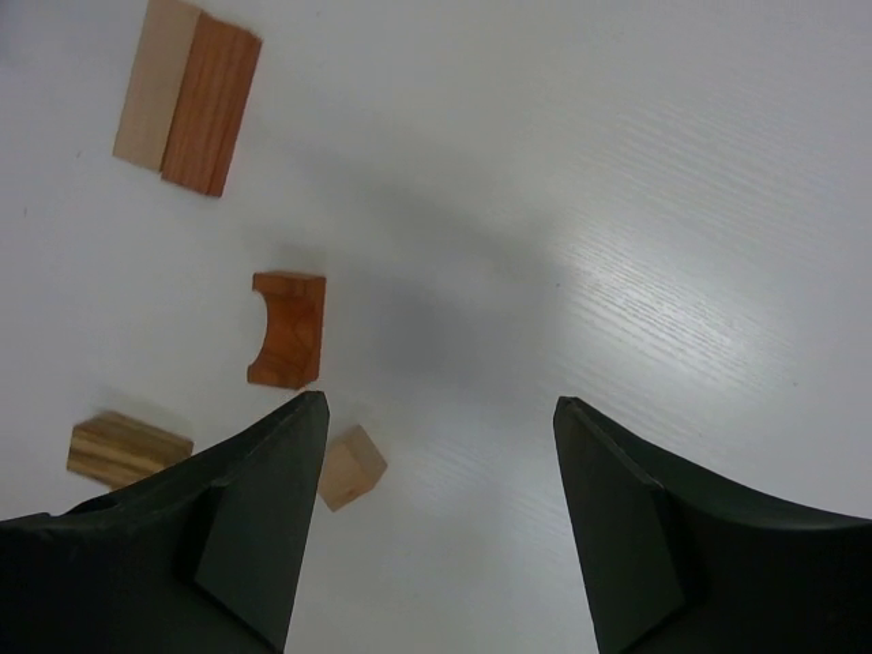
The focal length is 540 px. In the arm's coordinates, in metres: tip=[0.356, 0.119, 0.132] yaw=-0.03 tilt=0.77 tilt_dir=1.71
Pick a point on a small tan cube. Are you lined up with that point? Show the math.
Small tan cube: pixel (356, 463)
Spot straight below the gripper: (481, 346)
Gap right in the picture ≈ -0.063 m
Gap up in the picture ≈ -0.061 m
Picture right, in the arm's axes = (cos(yaw), sin(yaw)) = (cos(-0.03), sin(-0.03)) = (1.000, -0.030)
Picture up, in the arm's axes = (-sin(yaw), cos(yaw)) = (0.030, 1.000)
Move = gap right × picture right + gap up × picture up = -0.063 × (1.000, -0.030) + (-0.061) × (0.030, 1.000) = (-0.065, -0.059) m
Target = tip + move = (0.356, 0.119) + (-0.065, -0.059) = (0.291, 0.060) m
Distance to move = √((-0.065)² + (-0.059)²) = 0.088 m
Lined up (within 0.02 m)? 0.088 ≥ 0.02, so no
